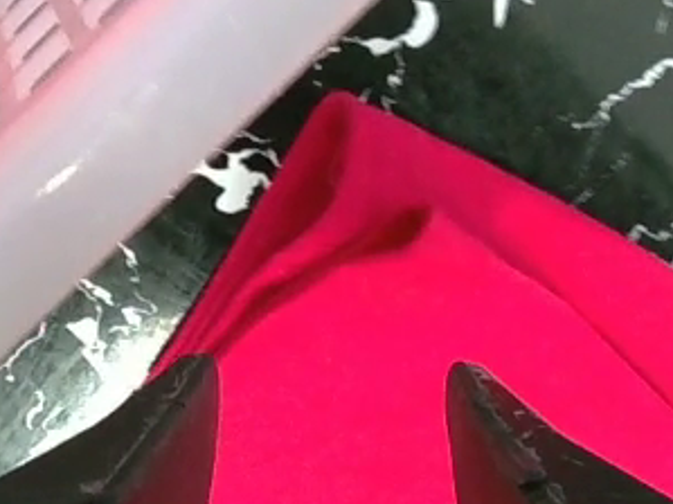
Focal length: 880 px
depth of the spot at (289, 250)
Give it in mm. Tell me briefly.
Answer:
188mm, roughly.
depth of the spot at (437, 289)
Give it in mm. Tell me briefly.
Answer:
199mm, roughly.
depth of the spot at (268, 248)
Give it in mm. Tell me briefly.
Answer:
192mm, roughly.
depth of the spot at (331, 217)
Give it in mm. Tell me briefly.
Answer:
187mm, roughly.
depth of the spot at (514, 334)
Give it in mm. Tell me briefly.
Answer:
206mm, roughly.
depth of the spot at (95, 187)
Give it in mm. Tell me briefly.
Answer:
80mm, roughly.
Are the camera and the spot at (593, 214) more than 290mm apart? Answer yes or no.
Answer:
no
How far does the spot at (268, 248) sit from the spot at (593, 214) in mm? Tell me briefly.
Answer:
About 80mm apart.
